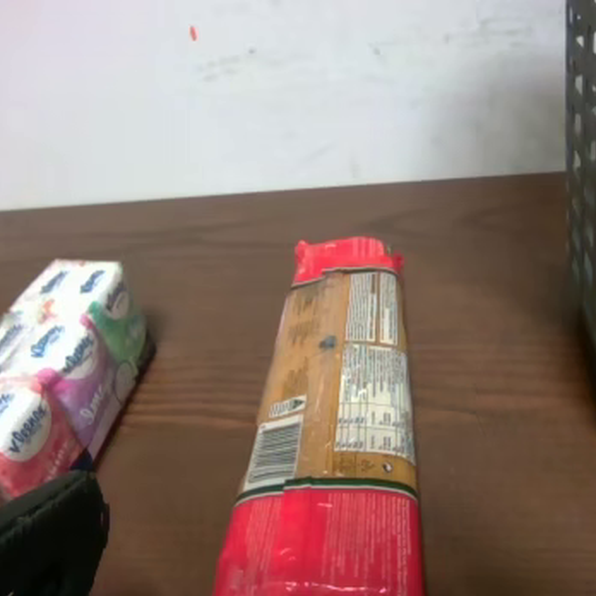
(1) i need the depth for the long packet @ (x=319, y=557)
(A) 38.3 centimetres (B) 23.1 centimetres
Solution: B
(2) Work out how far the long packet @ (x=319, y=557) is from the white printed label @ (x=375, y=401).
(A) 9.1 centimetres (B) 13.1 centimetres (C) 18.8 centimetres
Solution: A
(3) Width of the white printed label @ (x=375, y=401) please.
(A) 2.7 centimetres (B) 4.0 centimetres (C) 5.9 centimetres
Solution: B
